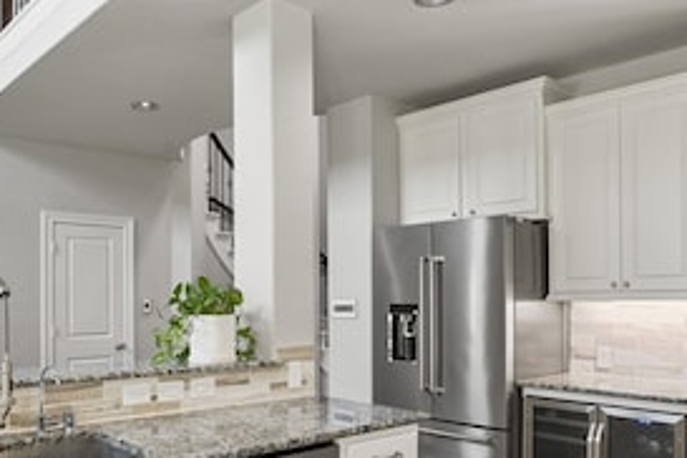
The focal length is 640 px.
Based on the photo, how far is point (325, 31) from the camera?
11.1 feet

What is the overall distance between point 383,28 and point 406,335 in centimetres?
176

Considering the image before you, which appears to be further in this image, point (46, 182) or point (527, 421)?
point (46, 182)

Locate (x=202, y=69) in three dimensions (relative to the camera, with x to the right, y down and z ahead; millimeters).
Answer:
(-836, -899, 3662)

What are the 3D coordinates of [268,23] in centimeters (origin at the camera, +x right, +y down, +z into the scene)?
(-37, -90, 295)

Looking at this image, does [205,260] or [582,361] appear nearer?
[582,361]

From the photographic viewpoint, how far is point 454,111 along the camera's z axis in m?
4.32

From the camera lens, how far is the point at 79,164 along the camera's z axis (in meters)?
5.15

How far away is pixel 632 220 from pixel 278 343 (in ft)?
6.71

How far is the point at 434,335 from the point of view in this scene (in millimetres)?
3869

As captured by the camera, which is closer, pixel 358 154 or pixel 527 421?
pixel 527 421

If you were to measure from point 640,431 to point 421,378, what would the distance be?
1.09m

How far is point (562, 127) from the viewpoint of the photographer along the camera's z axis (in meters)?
4.00

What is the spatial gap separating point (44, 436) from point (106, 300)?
357cm

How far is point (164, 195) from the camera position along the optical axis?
19.1 ft

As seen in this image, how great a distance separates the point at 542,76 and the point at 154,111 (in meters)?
2.43

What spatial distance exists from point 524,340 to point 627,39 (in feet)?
5.38

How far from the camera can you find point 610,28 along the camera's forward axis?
3.66m

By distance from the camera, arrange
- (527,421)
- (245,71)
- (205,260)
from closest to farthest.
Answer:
(245,71)
(527,421)
(205,260)

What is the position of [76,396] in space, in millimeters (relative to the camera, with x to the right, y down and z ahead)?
(-952, 595, 2089)

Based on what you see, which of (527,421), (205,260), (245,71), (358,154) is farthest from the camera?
(205,260)

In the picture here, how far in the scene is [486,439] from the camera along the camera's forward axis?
3.69 m

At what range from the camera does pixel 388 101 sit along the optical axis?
456 cm
